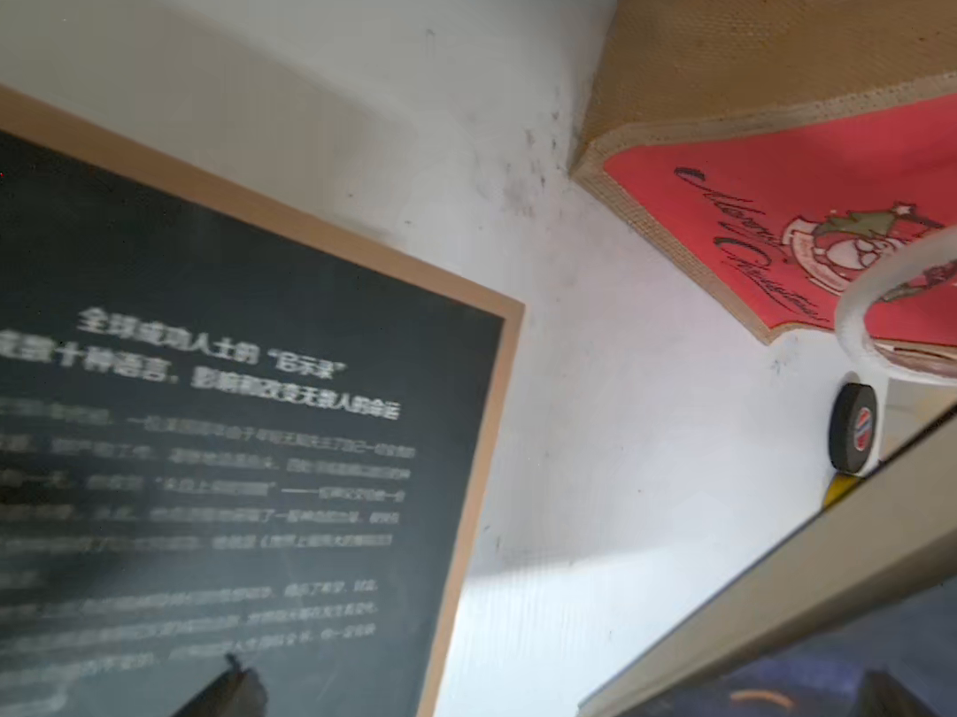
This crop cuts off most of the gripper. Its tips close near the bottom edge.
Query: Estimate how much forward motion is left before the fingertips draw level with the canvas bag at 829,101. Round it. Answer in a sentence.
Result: The forward distance from the fingertips along the gripper's axis to the canvas bag at 829,101 is 7 inches.
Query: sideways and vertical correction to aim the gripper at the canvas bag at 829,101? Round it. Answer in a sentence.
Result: For the TCP to aim directly at the canvas bag at 829,101, the required in-plane correction is 4 inches right and 3 inches up.
